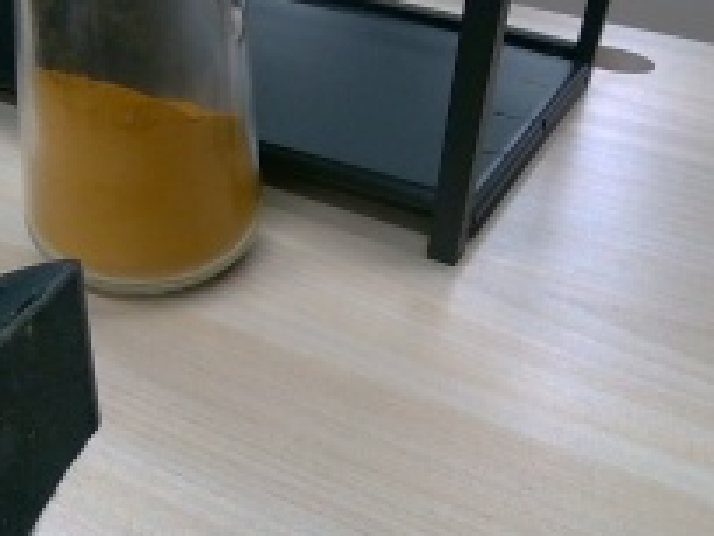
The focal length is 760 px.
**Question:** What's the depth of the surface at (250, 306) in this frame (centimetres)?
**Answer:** 24.8 cm

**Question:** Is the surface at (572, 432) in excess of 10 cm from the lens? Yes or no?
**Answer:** yes

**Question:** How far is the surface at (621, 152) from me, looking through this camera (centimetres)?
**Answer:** 38.2 cm

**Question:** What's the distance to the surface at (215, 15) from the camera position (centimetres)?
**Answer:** 22.4 cm

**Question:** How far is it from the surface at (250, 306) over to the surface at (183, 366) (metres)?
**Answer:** 0.034 m

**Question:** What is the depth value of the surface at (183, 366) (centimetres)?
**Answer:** 22.2 cm

